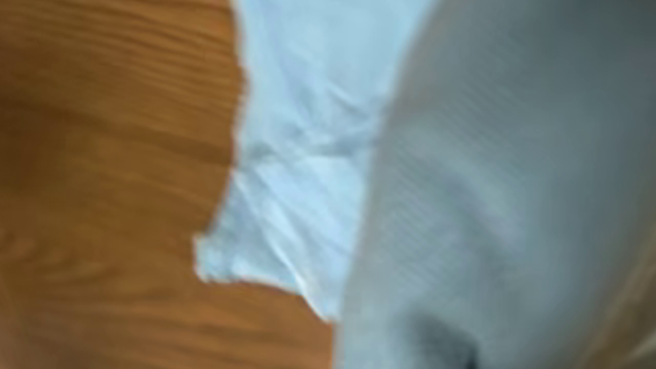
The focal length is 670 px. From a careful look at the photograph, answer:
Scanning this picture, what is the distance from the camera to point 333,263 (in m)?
0.313

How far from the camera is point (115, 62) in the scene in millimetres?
369

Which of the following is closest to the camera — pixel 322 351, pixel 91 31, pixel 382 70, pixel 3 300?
pixel 382 70

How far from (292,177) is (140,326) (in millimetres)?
167

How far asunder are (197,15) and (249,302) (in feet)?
0.485

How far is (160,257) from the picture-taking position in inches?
15.30

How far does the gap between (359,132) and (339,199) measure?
34mm

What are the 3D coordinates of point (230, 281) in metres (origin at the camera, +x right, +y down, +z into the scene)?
(-0.051, 0.053, 0.362)

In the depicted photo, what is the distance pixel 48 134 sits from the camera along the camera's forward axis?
0.416 metres

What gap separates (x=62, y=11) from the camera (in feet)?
1.254

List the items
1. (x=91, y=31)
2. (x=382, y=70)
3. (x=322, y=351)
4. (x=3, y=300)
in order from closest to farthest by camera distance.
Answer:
(x=382, y=70), (x=322, y=351), (x=91, y=31), (x=3, y=300)

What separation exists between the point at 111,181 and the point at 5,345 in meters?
0.202

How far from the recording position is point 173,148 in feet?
1.186

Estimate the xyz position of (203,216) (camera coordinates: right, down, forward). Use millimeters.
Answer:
(-65, 18, 362)

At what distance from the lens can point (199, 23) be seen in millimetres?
331

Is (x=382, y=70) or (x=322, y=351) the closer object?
(x=382, y=70)

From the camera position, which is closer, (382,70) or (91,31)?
(382,70)

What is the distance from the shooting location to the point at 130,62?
36.3 centimetres

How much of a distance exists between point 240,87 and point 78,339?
23.4 centimetres

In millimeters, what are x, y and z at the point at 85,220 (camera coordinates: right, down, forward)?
(-146, 23, 418)

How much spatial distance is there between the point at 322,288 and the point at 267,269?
0.113 feet

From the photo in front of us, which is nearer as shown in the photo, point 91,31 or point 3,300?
point 91,31

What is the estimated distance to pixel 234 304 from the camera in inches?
14.40
